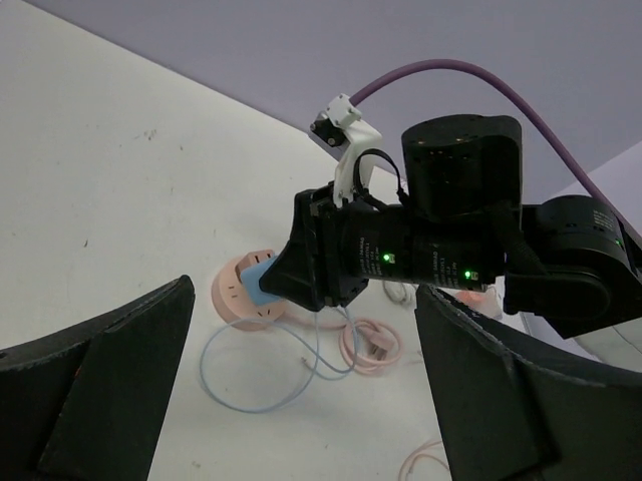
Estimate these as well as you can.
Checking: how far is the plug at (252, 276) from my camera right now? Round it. 39 cm
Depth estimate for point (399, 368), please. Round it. 63 cm
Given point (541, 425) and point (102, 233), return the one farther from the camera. Point (102, 233)
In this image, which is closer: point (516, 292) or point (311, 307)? Point (516, 292)
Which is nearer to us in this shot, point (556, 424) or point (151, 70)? Point (556, 424)
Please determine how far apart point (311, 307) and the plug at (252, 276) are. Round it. 9 cm
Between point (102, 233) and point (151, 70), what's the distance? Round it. 35 cm
